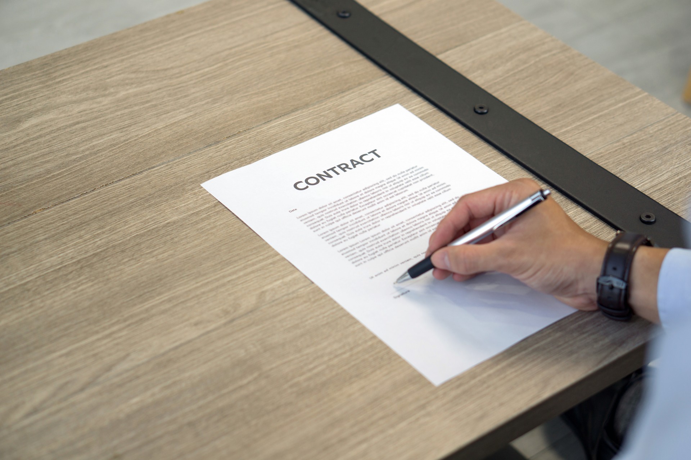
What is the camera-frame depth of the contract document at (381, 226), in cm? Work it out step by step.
Edges: (202, 184), (572, 310)
Physical span across the line of sight: about 34.0 cm
Apparent span = sqrt((572 - 202)^2 + (310 - 184)^2) = 391 px
Focal length: about 1590 px
Distance from the camera = focal length * physical span / apparent span = 1590 * 34.0 / 391 = 138.3 cm
